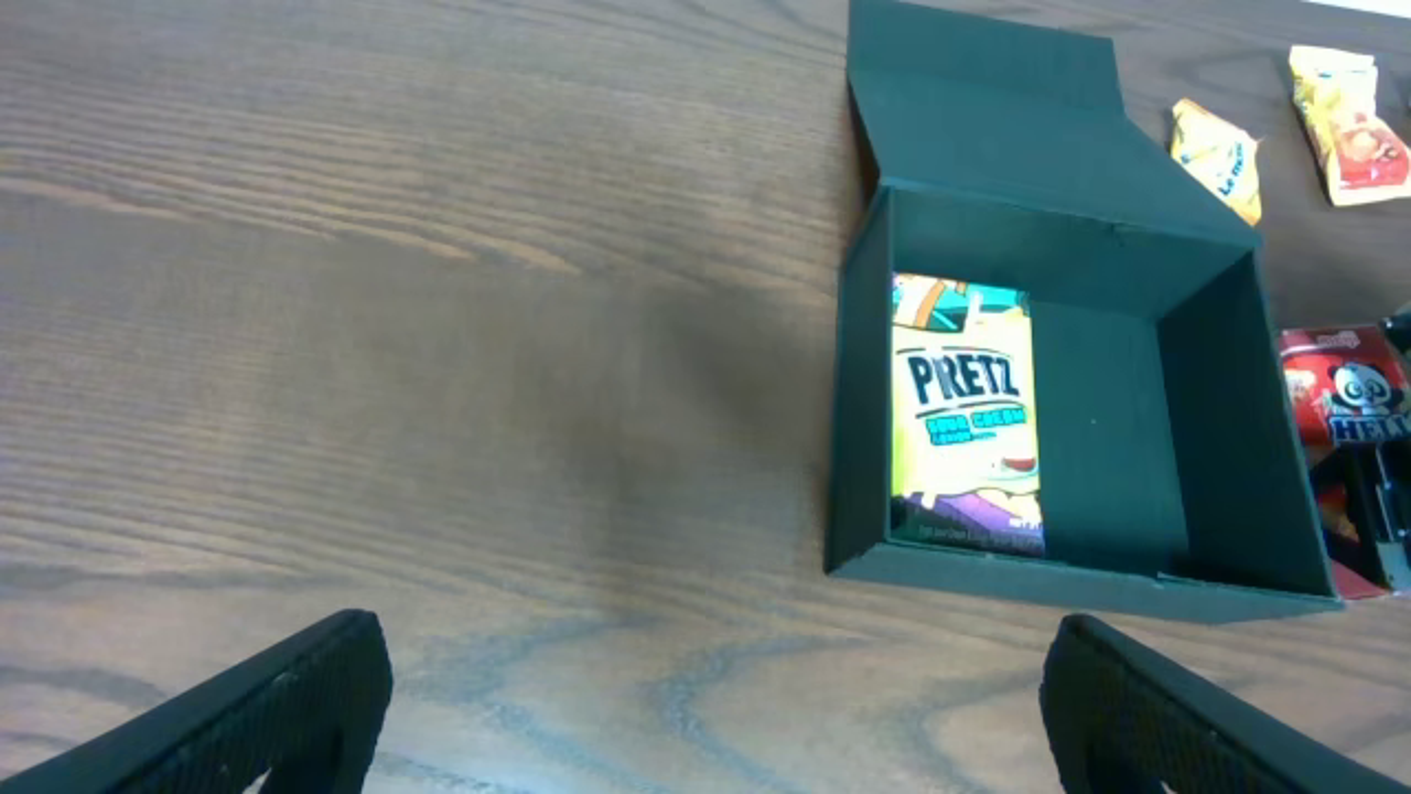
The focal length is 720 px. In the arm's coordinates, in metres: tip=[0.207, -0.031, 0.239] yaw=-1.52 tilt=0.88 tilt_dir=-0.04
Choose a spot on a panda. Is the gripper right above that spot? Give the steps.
Panda: at (1363, 395)
Where the gripper would land: (643, 694)
Error right in the picture ≈ 0.372 m
Error up in the picture ≈ 0.150 m
Picture right, in the arm's axes = (cos(yaw), sin(yaw)) = (cos(-1.52), sin(-1.52)) = (0.051, -0.999)
Picture up, in the arm's axes = (-sin(yaw), cos(yaw)) = (0.999, 0.051)
Move = error right × picture right + error up × picture up = 0.372 × (0.051, -0.999) + 0.150 × (0.999, 0.051) = (0.169, -0.364) m
Target = tip + move = (0.207, -0.031) + (0.169, -0.364) = (0.376, -0.395) m
Length of the move = √(0.169² + (-0.364)²) = 0.401 m
Lined up (within 0.02 m)? 0.401 ≥ 0.02, so no
